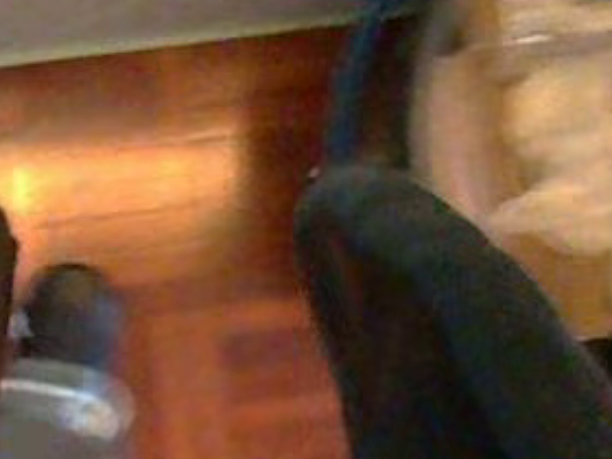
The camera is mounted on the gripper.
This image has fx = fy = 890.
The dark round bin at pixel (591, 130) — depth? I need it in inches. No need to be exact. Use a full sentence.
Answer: Relative to the camera, the dark round bin at pixel (591, 130) sits at a depth of 20in.
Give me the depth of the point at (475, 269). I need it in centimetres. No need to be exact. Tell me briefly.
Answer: The point at (475, 269) appears at a camera distance of 7cm.
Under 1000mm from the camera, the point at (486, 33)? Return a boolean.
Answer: true
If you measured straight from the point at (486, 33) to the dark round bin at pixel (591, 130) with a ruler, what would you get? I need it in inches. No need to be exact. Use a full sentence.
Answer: The point at (486, 33) and the dark round bin at pixel (591, 130) sit about 3in from each other.
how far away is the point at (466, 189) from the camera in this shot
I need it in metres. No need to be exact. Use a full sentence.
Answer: Looking through the camera, the point at (466, 189) is about 0.45m away.
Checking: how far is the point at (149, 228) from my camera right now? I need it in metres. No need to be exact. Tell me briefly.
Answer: The point at (149, 228) appears at a camera distance of 0.62m.
